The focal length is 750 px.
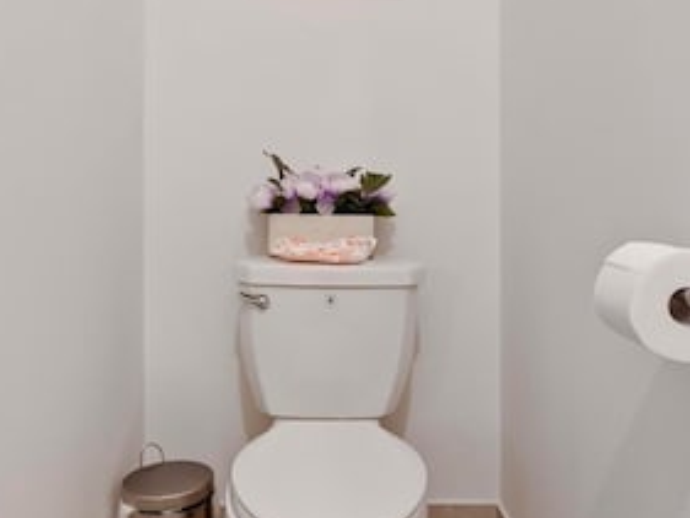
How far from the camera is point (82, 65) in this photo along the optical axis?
1360 mm

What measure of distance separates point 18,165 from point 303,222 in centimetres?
68

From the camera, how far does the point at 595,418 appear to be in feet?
4.13

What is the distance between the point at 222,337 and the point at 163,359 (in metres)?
0.15

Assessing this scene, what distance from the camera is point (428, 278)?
186 cm

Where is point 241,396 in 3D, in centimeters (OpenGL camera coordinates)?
(-25, -33, -187)

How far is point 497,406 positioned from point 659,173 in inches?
39.7

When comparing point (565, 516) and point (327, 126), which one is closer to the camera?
point (565, 516)

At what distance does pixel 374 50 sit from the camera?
179 centimetres

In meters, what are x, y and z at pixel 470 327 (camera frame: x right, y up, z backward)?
(0.31, -0.16, -1.88)

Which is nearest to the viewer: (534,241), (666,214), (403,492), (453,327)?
(666,214)

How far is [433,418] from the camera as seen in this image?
1.90 meters

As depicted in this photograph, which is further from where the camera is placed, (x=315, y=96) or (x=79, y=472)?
(x=315, y=96)

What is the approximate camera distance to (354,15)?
1.78 metres

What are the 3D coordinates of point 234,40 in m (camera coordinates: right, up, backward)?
(-0.27, 0.54, -1.78)

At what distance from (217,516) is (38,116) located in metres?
1.11

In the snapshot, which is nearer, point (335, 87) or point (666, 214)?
point (666, 214)

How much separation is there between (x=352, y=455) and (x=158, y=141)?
0.89 meters

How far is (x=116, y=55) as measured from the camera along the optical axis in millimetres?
1558

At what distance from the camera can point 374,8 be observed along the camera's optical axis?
1780 millimetres

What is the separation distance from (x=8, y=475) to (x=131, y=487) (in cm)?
49

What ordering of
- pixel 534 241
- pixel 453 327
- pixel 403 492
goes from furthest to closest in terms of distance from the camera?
1. pixel 453 327
2. pixel 534 241
3. pixel 403 492

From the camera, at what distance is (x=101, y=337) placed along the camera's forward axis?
1.51 m
